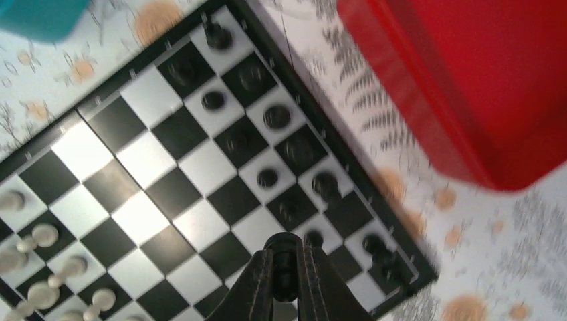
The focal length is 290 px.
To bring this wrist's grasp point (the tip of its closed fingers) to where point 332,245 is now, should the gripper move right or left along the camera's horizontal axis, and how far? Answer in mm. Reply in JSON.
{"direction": "right", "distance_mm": 36}

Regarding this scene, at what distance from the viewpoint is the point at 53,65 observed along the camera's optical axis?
21.0 cm

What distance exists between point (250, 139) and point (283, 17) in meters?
0.095

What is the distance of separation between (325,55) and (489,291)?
25.8 centimetres

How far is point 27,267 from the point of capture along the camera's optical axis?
21.6 cm

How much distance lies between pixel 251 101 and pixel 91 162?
125mm

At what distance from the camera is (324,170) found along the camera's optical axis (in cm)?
21.8

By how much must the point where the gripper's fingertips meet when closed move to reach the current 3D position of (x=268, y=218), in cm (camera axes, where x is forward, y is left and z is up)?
(12.6, 1.4, -0.9)

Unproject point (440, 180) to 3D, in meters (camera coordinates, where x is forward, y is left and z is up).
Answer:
(0.242, -0.133, -0.015)

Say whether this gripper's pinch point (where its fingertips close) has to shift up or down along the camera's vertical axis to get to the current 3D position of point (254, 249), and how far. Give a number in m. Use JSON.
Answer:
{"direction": "down", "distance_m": 0.033}

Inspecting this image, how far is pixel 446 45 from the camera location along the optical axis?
222mm

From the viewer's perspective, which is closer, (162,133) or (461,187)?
(162,133)

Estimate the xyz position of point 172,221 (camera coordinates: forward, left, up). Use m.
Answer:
(0.217, 0.085, -0.044)

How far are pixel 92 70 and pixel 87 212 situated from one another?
0.106 m

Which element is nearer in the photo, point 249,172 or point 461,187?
point 249,172

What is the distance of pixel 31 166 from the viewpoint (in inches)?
8.09

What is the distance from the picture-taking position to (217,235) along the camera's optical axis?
0.221 m

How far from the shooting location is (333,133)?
21.4cm

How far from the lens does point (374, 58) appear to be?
0.207 m

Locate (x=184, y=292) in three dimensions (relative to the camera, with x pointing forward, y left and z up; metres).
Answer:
(0.226, 0.079, -0.103)

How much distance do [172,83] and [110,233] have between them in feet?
0.401

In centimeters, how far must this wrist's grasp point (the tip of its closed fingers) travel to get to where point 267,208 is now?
12.5

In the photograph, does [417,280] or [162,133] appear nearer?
[162,133]

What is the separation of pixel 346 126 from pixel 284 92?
58mm

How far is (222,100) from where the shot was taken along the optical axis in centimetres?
20.5
